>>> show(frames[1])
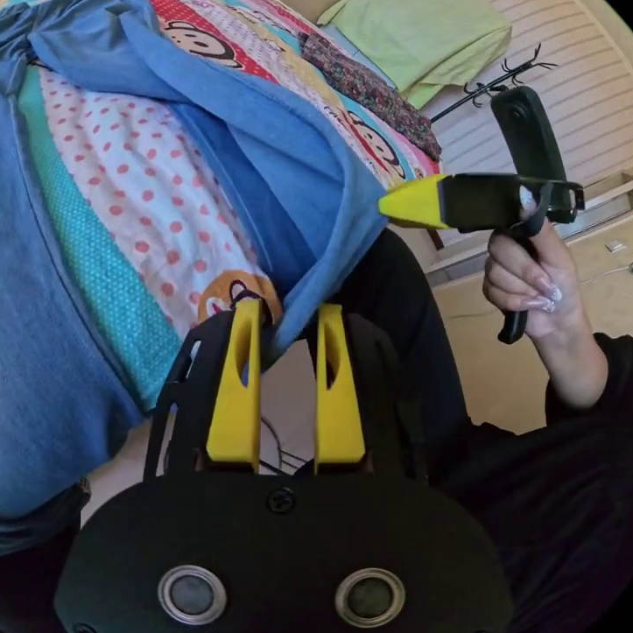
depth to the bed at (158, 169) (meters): 0.122
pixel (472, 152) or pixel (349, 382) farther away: pixel (472, 152)
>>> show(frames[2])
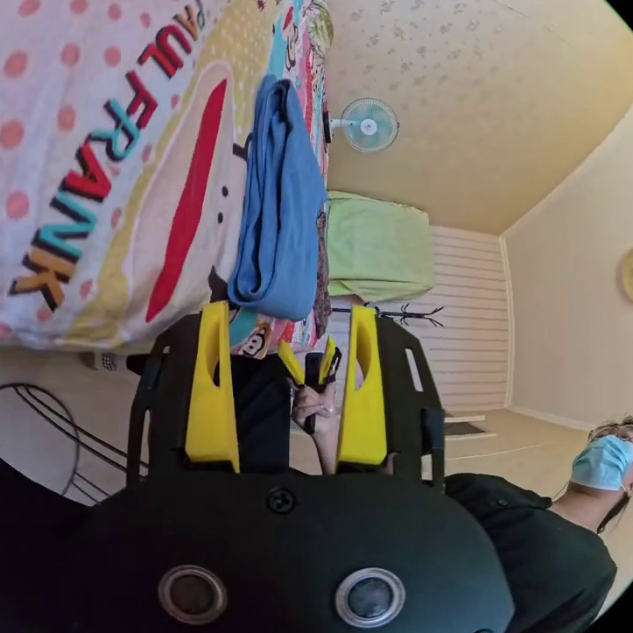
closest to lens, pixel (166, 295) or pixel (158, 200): pixel (158, 200)
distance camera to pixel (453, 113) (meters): 1.132
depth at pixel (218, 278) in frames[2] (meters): 0.160
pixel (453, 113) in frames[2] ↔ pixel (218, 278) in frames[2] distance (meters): 1.877
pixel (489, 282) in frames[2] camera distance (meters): 2.384
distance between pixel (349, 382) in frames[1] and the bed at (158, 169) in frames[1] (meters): 0.169
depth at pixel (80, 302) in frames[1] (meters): 0.082
